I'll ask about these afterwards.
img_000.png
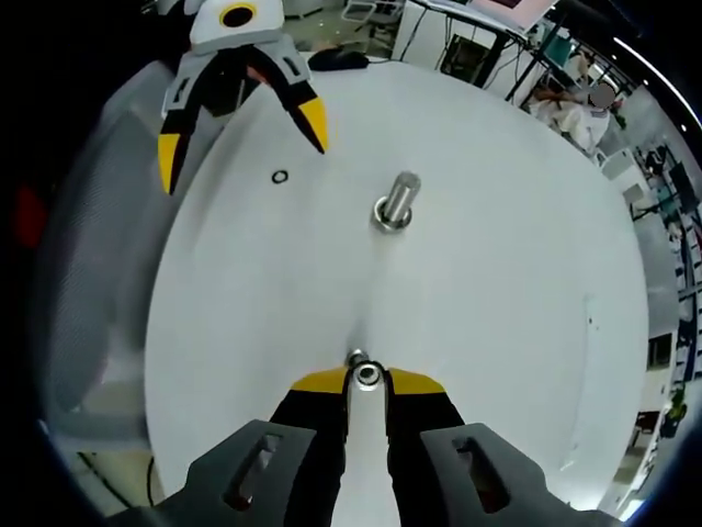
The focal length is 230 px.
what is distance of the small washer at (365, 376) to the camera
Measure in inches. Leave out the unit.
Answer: 4.8
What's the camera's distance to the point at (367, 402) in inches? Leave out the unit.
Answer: 6.7
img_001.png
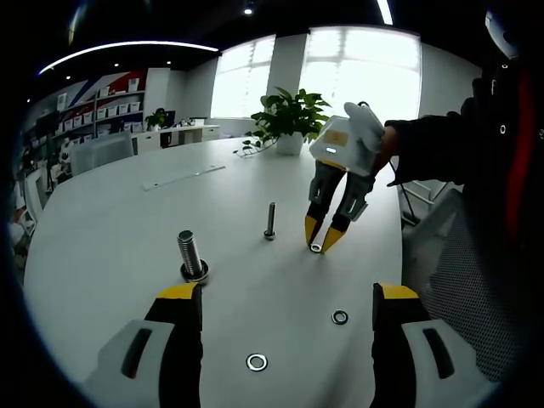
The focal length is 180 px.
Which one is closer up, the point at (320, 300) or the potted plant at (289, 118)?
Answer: point at (320, 300)
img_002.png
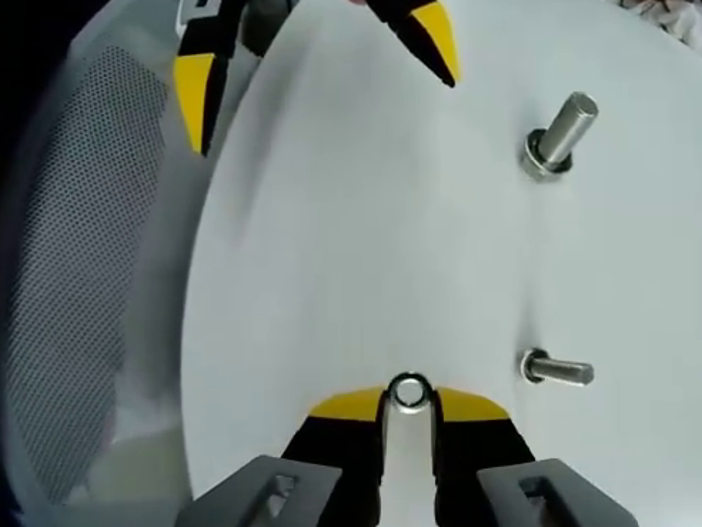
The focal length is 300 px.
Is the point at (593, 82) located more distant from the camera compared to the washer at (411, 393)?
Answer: yes
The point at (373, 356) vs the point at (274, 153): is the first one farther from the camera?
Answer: no
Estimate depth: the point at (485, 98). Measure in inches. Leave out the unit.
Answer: 7.2
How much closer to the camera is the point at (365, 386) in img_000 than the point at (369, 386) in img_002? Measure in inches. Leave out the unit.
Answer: 1.2
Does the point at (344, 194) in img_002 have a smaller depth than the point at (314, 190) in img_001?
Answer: yes
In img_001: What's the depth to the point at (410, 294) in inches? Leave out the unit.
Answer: 3.0
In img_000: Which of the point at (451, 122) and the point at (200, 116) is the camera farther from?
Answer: point at (451, 122)
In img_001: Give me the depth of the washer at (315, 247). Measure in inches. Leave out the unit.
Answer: 10.6
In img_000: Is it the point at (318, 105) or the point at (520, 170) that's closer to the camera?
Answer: point at (318, 105)
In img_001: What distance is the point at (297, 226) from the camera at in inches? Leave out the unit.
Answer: 12.5
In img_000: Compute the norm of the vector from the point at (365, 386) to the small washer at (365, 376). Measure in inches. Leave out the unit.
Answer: 0.2
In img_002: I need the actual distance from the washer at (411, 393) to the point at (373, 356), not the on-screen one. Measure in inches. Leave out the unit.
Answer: 1.4
